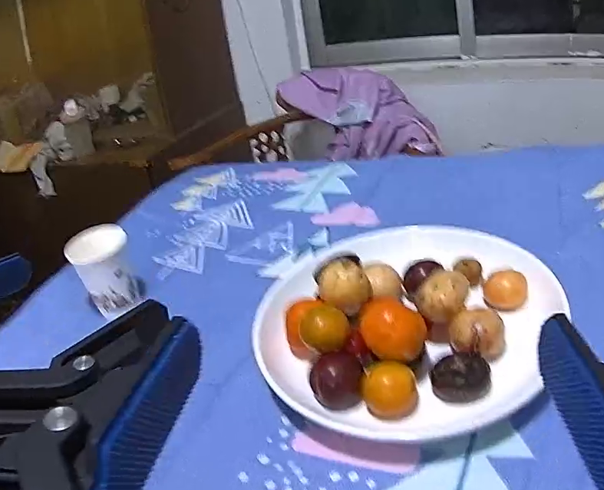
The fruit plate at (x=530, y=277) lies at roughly 387 millimetres from the camera.
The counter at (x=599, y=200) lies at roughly 496 millimetres from the camera.
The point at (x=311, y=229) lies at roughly 589 millimetres from the camera.
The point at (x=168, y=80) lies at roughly 1304 millimetres from the camera.
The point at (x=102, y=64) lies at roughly 1362 millimetres from the camera.
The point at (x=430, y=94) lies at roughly 1423 millimetres from the camera.
